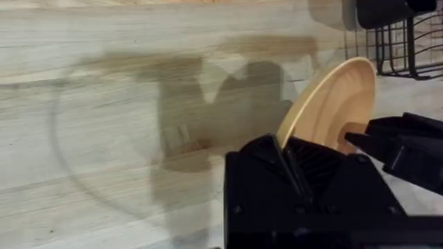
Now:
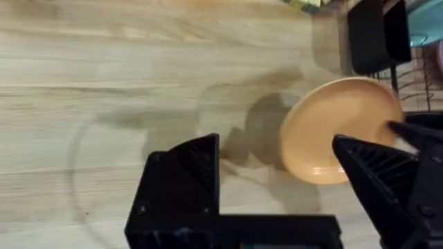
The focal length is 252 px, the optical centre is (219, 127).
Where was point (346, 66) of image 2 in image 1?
[349, 18]
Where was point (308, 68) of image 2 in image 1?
[303, 26]
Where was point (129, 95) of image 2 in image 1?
[77, 86]
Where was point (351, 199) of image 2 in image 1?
hidden
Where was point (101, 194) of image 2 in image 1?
[64, 207]
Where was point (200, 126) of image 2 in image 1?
[173, 114]
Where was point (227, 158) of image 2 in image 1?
[207, 147]
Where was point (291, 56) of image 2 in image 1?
[281, 11]
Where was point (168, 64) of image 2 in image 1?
[122, 39]
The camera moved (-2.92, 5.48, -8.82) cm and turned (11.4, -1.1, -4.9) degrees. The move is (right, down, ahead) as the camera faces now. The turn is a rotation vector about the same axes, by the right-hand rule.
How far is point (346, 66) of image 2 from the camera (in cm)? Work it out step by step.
In image 1: (349, 18)
Lens distortion: small
Corrected for the turn = (349, 18) rotated by (-11.4, 1.1, 4.9) degrees = (354, 83)
Shift in y = 83 - 66 = 17 px
Pixels from centre = 83 - 127 = -44 px
Depth = (focal length * move down - pixels from centre * move ahead) / shift = (252 * 5.48 - (-44) * (-8.82)) / 17 = (1380.96 - 388.08) / 17 = 992.88 / 17 = 58.4 cm
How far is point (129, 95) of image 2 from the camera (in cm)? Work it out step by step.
In image 1: (77, 86)
Lens distortion: small
Corrected for the turn = (77, 86) rotated by (-11.4, 1.1, 4.9) degrees = (87, 125)
Shift in x = 87 - 129 = -42 px
Pixels from centre = 87 - 219 = -132 px
Depth = (focal length * move right - pixels from centre * move ahead) / shift = (252 * (-2.92) - (-132) * (-8.82)) / (-42) = (-735.84 - 1164.24) / (-42) = -1900.08 / (-42) = 45.2 cm
